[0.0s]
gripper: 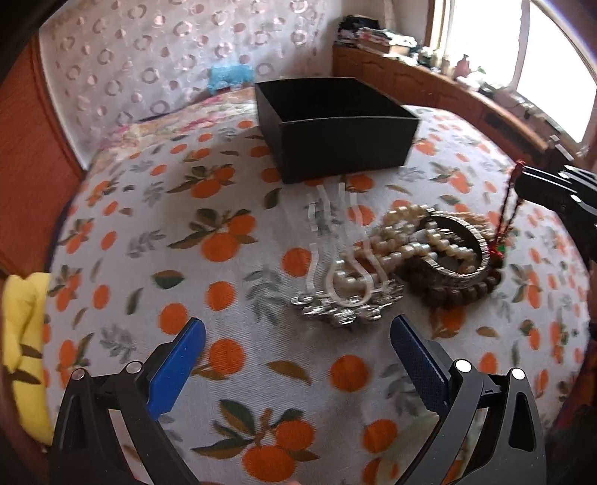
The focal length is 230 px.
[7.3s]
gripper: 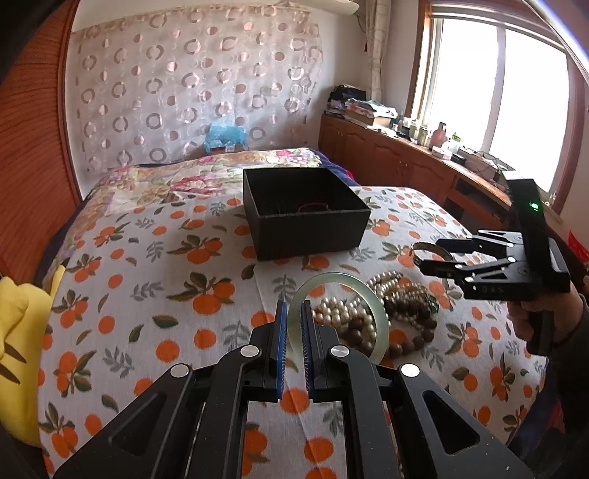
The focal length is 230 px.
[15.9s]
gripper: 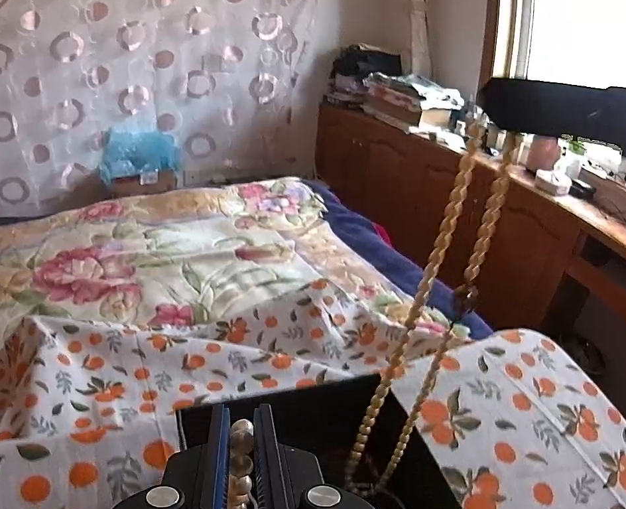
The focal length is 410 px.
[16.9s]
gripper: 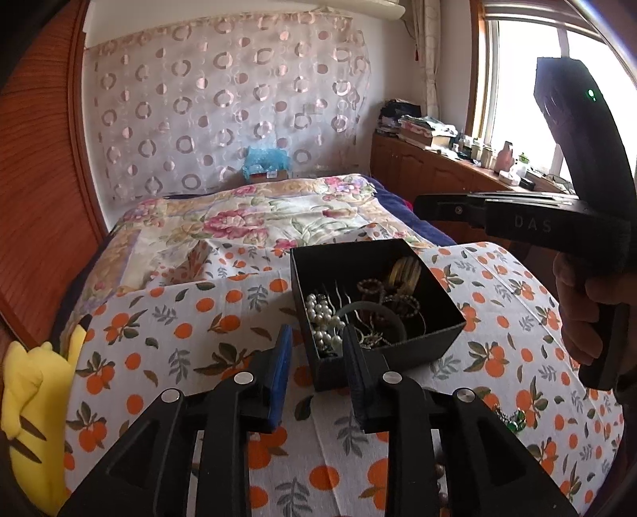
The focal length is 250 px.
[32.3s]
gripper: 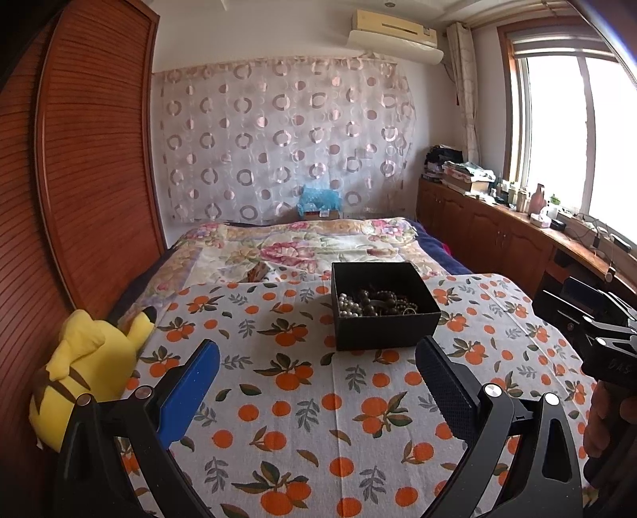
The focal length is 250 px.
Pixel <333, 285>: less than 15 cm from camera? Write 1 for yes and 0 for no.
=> 0
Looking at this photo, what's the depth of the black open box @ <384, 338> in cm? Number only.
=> 28.4
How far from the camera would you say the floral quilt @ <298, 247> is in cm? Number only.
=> 125.6
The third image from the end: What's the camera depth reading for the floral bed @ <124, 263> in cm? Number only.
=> 94.1
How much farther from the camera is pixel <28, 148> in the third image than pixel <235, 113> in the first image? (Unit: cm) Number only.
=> 58.0
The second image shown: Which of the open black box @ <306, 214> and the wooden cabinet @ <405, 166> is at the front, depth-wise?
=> open black box
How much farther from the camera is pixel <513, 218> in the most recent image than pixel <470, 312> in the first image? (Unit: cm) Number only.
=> 98.8
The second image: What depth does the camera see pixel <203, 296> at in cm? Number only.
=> 20.0
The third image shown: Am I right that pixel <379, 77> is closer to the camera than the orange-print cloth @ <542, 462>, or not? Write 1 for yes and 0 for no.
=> 0
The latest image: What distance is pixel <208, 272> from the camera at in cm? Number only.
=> 97.5
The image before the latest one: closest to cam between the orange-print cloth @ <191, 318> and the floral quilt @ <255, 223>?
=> orange-print cloth
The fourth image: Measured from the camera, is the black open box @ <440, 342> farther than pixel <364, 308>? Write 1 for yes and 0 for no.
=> 0
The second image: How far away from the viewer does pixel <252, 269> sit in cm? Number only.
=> 23.4
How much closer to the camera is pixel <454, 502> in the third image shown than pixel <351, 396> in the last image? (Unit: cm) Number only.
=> 6.3
